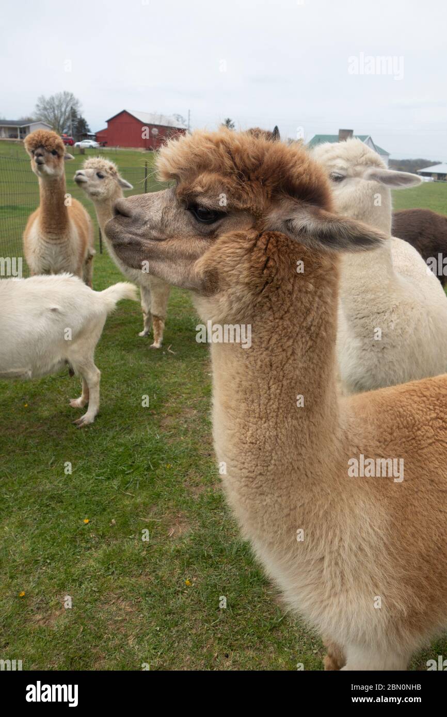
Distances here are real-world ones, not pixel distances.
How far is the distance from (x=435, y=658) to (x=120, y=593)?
1798mm

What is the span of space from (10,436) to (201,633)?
259cm

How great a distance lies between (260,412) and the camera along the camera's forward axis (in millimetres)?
1523

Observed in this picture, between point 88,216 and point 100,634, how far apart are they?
6797 millimetres

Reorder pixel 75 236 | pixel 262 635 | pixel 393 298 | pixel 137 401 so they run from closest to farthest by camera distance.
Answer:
pixel 262 635 → pixel 393 298 → pixel 137 401 → pixel 75 236

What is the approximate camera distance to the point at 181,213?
167 cm

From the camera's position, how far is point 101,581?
2807 millimetres

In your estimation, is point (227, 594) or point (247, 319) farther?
point (227, 594)

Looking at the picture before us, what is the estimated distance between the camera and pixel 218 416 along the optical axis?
164 cm

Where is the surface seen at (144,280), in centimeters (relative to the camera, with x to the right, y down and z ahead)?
(-103, -102, 592)

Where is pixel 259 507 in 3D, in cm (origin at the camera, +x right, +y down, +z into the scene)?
(12, 52, 158)

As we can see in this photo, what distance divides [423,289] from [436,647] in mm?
2318

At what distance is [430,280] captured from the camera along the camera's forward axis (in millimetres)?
3676

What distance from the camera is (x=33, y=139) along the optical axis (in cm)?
576

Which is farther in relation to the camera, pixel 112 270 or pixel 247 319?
pixel 112 270

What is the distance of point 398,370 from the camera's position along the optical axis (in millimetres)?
2953

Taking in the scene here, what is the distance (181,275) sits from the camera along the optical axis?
1.65 m

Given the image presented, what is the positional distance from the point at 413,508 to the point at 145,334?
216 inches

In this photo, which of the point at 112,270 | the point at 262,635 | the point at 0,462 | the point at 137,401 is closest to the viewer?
the point at 262,635

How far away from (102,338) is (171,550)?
4.02m

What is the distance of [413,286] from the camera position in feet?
11.0

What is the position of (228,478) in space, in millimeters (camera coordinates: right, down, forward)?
(19, 426, 1611)
